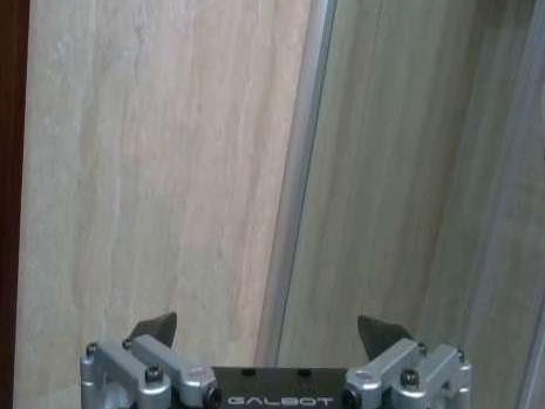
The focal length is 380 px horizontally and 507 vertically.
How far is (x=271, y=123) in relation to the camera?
2.506ft

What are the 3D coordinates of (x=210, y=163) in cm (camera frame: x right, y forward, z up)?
(-11.4, 68.8, 5.6)

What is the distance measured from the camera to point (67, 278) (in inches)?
22.07

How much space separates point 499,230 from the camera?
1.874 ft

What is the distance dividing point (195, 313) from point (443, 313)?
0.44 m

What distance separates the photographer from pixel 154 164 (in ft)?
2.02

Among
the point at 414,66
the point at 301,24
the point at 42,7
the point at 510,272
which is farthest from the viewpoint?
the point at 301,24

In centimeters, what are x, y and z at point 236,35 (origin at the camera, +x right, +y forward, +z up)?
(-6.6, 67.4, 22.6)

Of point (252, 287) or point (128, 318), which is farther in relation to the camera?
point (252, 287)

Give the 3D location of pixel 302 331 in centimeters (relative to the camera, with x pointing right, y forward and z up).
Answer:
(6.3, 81.1, -20.0)

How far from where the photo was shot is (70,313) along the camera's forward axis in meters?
0.57

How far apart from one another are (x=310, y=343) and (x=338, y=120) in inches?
13.73

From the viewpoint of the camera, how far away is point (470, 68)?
1.982 ft

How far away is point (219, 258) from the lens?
74.2 centimetres

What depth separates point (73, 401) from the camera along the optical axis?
598 mm

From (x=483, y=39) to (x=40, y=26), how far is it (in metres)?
0.63

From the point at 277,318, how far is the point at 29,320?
0.47 metres

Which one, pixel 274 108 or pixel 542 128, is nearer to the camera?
pixel 542 128

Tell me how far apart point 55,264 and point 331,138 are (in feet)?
1.71

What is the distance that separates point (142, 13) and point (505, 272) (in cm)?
60.7

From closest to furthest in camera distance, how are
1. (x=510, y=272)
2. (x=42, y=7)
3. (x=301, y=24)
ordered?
1. (x=42, y=7)
2. (x=510, y=272)
3. (x=301, y=24)

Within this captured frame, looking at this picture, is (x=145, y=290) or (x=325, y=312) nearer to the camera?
(x=145, y=290)

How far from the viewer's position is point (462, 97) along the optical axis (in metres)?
0.61
